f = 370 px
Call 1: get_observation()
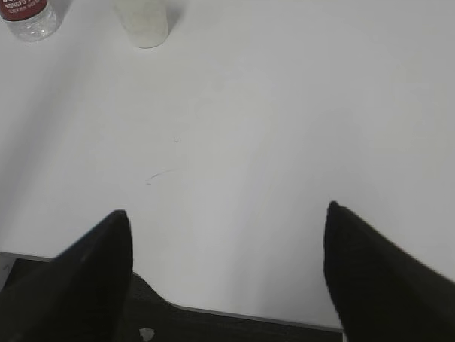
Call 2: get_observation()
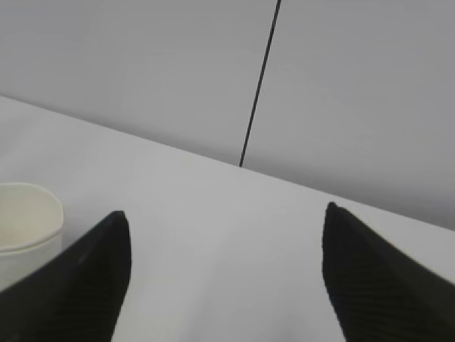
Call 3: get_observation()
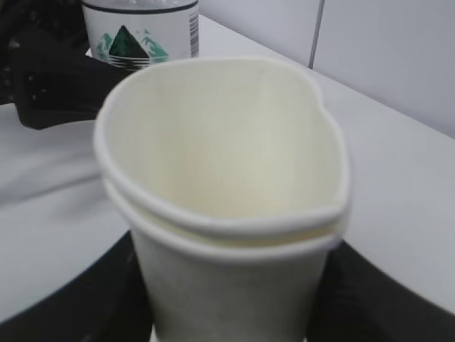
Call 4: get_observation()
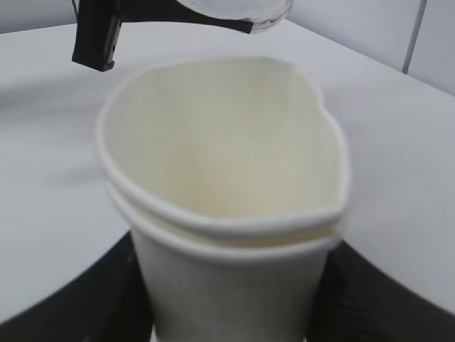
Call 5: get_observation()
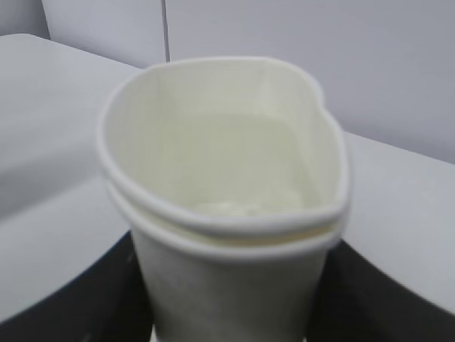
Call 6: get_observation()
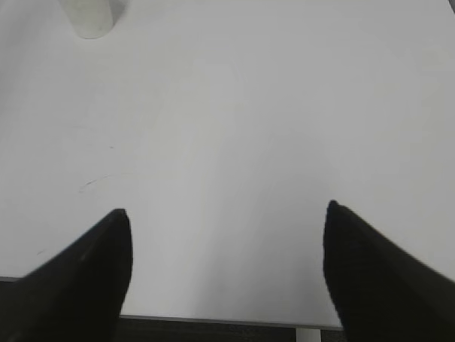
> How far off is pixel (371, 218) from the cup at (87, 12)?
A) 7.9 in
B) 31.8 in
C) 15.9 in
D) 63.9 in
C
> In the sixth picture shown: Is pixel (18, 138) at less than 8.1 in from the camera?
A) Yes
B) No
B
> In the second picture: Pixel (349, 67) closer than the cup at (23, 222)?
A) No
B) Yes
A
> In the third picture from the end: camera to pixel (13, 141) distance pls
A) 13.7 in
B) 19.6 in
A
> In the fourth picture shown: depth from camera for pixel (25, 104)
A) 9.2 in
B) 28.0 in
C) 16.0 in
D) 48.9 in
C
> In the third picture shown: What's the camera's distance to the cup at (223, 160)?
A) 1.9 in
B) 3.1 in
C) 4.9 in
C
